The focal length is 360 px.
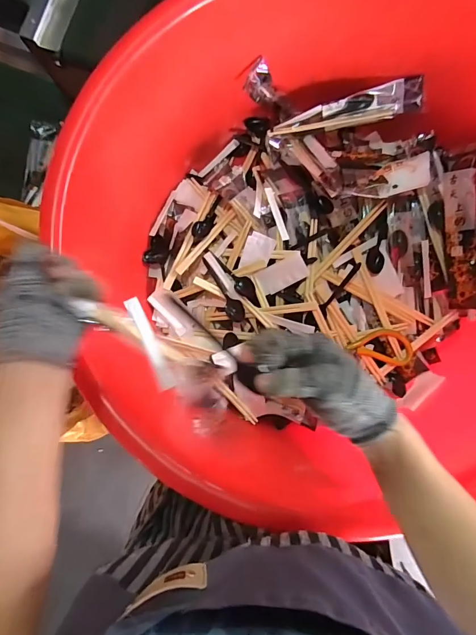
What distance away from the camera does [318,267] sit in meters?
0.587

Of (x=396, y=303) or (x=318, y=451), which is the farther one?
(x=396, y=303)

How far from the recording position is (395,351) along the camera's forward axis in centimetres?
58.6

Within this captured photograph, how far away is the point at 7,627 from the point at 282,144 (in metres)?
0.670

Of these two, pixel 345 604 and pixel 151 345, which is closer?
pixel 345 604

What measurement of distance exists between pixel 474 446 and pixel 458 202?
1.108 feet

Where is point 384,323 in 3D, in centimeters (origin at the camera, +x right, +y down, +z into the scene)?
(23.4, 1.0, 58.1)

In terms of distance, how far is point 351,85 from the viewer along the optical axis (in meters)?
0.568

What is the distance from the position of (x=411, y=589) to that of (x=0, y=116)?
3.535ft

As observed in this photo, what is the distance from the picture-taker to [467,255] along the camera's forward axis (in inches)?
20.93

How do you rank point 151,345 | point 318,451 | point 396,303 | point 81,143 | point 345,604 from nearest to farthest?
point 345,604
point 151,345
point 81,143
point 318,451
point 396,303

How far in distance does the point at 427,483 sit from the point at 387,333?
0.312 metres

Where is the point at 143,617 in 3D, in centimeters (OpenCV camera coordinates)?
(-5.3, 16.8, 20.4)

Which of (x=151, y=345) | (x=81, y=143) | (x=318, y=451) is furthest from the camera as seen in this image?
(x=318, y=451)

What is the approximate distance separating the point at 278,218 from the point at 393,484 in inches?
15.53

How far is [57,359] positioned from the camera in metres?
0.309

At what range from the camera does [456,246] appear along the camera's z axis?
0.540 meters

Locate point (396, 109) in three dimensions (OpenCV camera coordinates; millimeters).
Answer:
(243, -318, 556)

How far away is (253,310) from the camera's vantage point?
58.6 centimetres

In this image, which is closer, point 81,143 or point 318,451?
point 81,143

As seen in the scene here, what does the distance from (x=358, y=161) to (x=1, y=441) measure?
574 mm

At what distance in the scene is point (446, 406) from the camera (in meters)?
0.512

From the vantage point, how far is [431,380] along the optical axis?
570 millimetres
